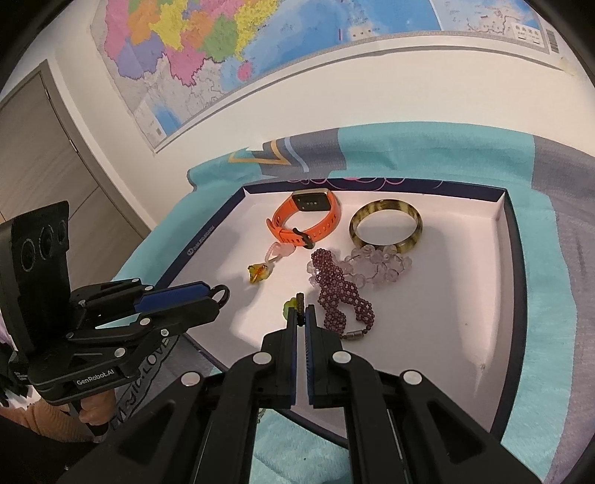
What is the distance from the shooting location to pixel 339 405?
0.220 ft

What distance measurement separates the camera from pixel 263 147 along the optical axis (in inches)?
13.81

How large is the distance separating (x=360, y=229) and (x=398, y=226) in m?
0.033

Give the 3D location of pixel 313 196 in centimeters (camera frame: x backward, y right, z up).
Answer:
(-21.8, 1.4, 6.0)

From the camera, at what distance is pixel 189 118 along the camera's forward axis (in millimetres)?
390

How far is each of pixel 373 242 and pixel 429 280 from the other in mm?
56

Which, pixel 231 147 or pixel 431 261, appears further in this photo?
pixel 231 147

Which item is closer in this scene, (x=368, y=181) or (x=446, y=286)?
(x=446, y=286)

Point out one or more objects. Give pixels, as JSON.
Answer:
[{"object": "small green-stoned ring", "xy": [292, 306]}]

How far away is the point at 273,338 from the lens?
0.094 meters

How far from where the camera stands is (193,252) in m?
0.246

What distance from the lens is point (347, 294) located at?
0.146m

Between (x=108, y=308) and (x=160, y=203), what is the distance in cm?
97.3

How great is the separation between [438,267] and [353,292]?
64 mm

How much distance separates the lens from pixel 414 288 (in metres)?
0.137

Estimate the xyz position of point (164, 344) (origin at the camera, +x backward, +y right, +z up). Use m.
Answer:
(-0.196, -0.139, -0.090)

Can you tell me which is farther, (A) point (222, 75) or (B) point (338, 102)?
(A) point (222, 75)

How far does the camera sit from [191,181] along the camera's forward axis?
1.731 feet
